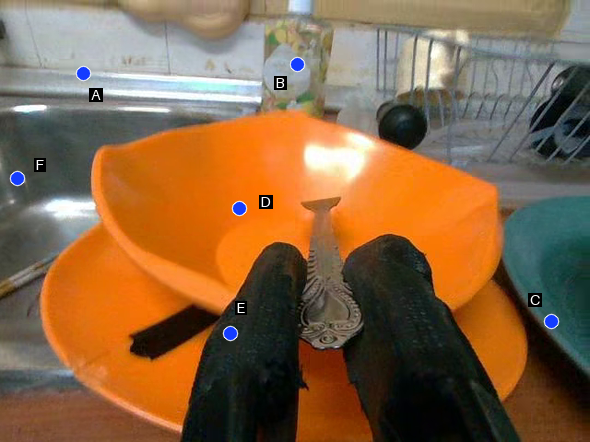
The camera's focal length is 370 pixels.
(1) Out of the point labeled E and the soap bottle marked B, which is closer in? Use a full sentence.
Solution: Comparing how far the point labeled E and the soap bottle marked B are from the camera, the nearer is the point labeled E.
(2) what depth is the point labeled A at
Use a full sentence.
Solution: Seen from the camera, the point labeled A lies at a depth of 21.3 inches.
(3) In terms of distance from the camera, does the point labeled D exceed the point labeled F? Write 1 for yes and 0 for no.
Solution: 0
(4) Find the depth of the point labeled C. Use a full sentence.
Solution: The depth at the point labeled C is 6.6 inches.
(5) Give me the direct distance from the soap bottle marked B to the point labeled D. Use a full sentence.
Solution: The vector from the soap bottle marked B to the point labeled D has a length of 9.9 inches.
